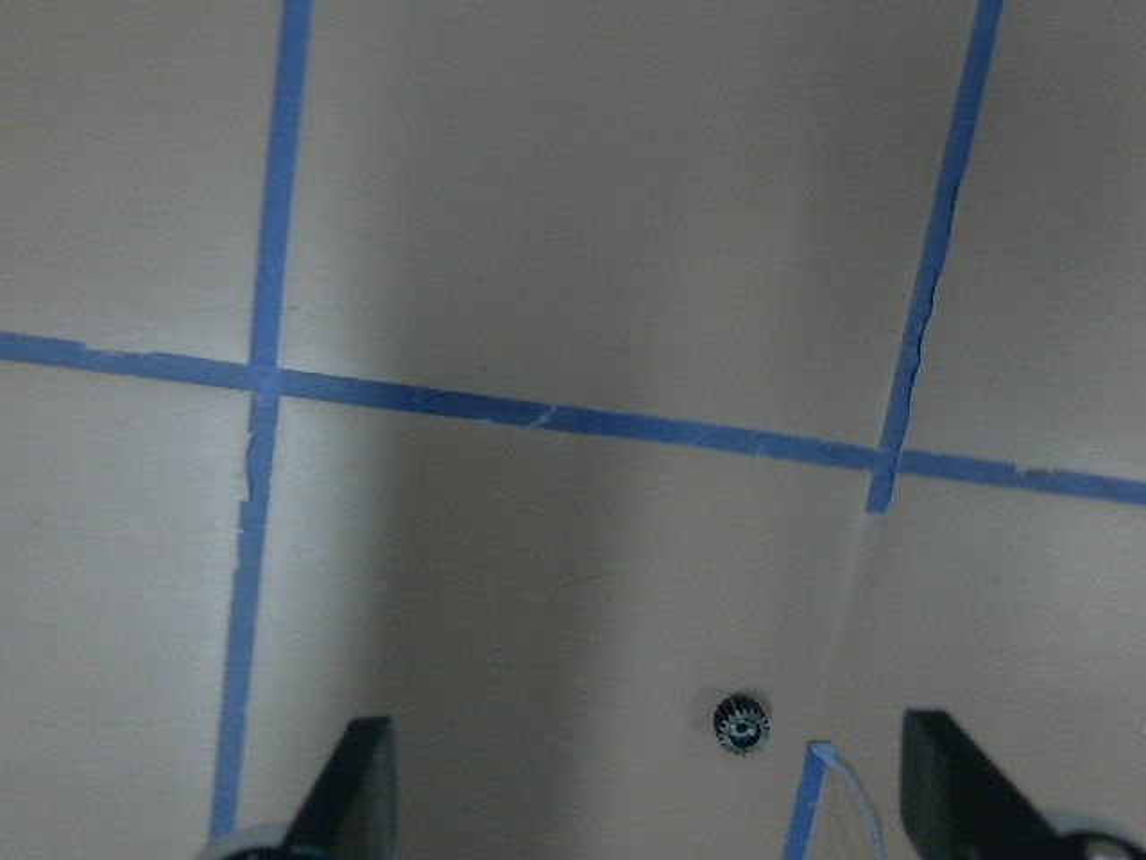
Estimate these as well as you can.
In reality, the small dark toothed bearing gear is 2.3 cm wide.
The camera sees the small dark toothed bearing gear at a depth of 34.7 cm.
